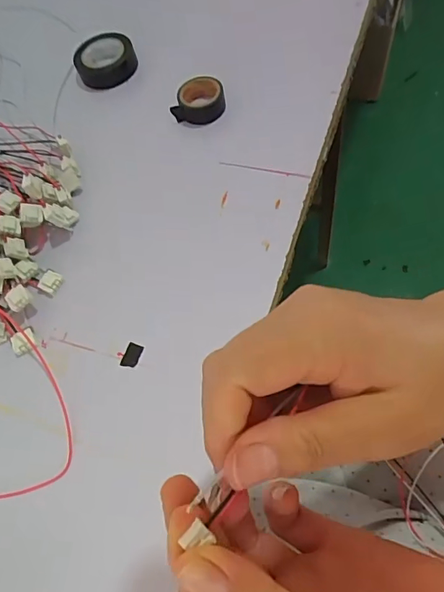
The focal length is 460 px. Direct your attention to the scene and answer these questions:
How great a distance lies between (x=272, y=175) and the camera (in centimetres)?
38.4

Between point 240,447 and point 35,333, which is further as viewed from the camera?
point 35,333

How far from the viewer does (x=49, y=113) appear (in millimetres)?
478

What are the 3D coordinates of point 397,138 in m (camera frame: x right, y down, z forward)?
(0.590, -0.528, 1.553)

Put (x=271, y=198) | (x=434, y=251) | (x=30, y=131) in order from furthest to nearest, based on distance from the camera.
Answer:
1. (x=434, y=251)
2. (x=30, y=131)
3. (x=271, y=198)

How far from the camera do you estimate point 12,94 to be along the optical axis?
48.6 centimetres

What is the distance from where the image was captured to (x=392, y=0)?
4.581 ft

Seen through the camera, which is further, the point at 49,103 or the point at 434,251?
the point at 434,251

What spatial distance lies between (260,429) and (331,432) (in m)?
0.03

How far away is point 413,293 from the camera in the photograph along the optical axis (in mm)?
1244

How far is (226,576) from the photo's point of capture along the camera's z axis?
0.15 meters

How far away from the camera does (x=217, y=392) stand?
15.8 centimetres

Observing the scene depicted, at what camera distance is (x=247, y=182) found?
393 millimetres

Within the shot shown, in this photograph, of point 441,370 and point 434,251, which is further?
point 434,251

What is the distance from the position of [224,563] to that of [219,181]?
12.14 inches

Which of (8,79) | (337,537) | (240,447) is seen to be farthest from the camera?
(8,79)

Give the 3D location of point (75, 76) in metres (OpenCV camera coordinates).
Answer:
(-0.150, -0.224, 0.473)

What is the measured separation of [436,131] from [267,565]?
1.69m

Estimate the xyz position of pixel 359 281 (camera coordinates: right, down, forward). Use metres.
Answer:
(0.368, -0.039, 1.233)

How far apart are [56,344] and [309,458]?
240mm

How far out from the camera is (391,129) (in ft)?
5.04

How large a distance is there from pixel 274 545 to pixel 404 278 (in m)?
1.14

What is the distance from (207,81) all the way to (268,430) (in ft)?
1.16
